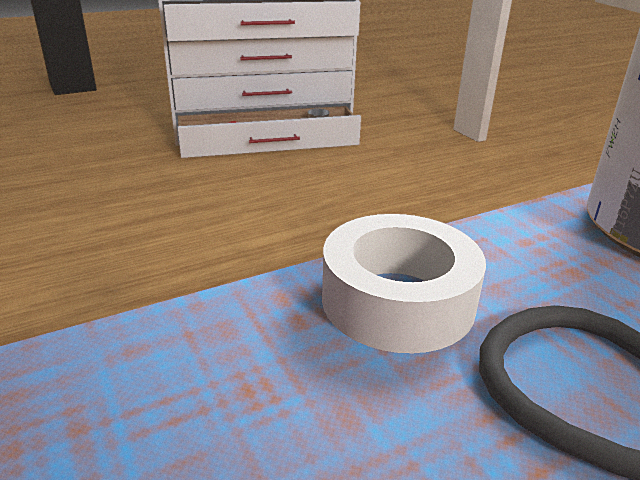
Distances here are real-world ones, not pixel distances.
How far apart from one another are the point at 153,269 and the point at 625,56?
119.07 inches

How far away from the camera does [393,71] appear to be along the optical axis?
2.779 metres

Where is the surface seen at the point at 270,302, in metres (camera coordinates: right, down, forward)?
(-0.016, 0.021, 0.185)

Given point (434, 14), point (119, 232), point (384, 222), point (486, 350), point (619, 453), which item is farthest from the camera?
point (434, 14)

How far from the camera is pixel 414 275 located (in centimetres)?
19.9

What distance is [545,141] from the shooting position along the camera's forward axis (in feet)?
6.594

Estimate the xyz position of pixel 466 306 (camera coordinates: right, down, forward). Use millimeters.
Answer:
(43, 19, 164)

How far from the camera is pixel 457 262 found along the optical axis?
0.568 ft

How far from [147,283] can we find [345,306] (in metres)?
1.131

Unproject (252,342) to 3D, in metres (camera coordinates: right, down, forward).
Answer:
(-0.020, 0.031, 0.168)

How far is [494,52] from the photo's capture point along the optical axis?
1.825 metres

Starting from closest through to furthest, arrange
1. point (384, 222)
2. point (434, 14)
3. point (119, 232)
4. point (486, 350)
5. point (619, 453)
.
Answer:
point (619, 453) → point (486, 350) → point (384, 222) → point (119, 232) → point (434, 14)

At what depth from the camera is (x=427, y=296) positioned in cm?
15.8

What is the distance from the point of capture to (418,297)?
0.157 meters

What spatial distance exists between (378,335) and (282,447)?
0.044 meters

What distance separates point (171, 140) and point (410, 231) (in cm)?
186.4

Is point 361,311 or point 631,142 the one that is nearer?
point 361,311

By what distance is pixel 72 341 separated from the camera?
0.167 meters

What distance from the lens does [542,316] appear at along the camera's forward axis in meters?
0.172

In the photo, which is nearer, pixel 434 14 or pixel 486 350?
pixel 486 350

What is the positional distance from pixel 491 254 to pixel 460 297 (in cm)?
6.0

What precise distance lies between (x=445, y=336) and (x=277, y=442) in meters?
0.059
